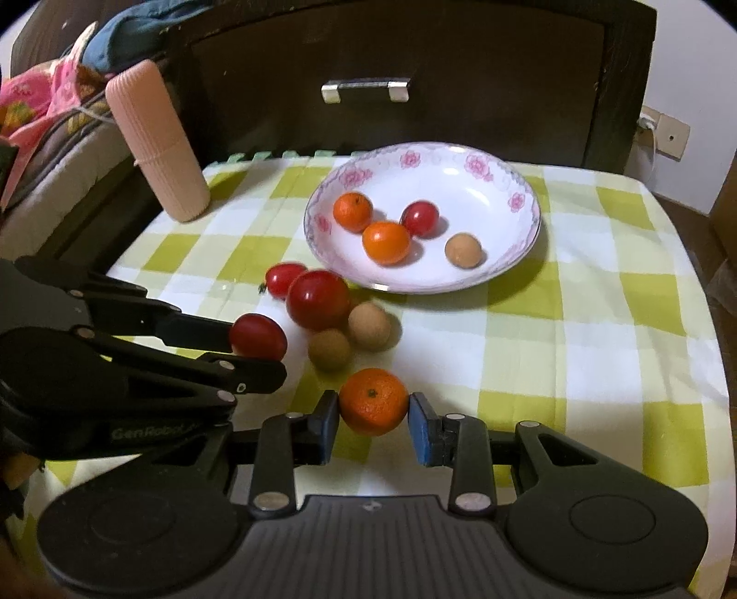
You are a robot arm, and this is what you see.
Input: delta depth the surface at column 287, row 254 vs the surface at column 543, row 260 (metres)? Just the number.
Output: 0.043
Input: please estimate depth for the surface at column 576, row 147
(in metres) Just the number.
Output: 0.261
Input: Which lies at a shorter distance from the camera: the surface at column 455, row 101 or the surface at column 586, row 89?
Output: surface at column 586, row 89
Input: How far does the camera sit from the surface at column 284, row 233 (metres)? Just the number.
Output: 0.293
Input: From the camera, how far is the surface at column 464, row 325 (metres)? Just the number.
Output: 0.217
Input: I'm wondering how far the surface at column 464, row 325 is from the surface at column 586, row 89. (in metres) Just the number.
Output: 0.248
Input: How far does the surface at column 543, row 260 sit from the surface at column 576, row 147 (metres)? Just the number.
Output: 0.144
